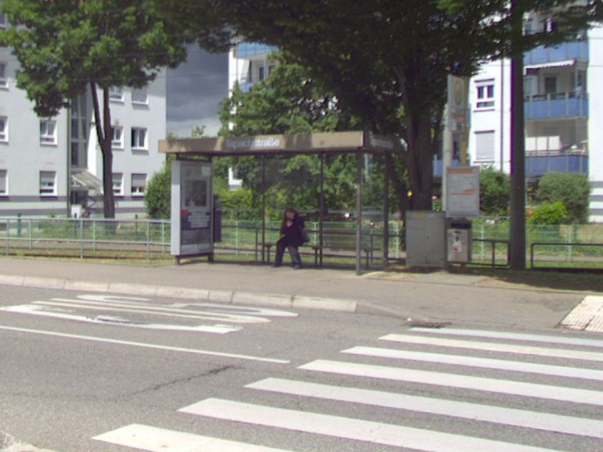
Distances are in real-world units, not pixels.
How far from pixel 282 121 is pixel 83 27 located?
770 cm

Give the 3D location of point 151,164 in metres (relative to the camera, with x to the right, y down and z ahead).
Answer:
(-9.13, -3.58, 50.52)

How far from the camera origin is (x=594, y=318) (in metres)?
11.4

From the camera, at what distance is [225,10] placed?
15243 millimetres

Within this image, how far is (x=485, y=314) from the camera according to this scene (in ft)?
38.4

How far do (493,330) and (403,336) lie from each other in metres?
1.28

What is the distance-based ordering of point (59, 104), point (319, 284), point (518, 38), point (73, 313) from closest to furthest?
point (73, 313)
point (319, 284)
point (518, 38)
point (59, 104)

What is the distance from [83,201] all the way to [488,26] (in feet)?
112

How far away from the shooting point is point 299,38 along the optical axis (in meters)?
15.7

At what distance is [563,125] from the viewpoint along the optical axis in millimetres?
46261

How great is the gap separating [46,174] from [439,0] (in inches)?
1257

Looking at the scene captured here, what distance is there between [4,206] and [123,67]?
36.2 feet

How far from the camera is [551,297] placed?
41.9 feet

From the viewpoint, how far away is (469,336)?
9.96 m

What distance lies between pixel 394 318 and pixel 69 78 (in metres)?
22.0

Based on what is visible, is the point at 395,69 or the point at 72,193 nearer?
the point at 395,69

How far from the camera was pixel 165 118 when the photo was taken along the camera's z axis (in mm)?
51547

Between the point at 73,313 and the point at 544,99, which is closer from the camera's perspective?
the point at 73,313

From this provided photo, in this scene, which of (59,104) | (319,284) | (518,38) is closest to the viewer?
(319,284)

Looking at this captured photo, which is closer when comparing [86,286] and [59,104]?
[86,286]

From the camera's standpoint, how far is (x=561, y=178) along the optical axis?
41.7 m

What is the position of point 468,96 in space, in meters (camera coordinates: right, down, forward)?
(2.83, -2.22, 15.59)

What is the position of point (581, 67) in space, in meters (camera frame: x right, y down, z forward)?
(13.15, -7.51, 44.06)
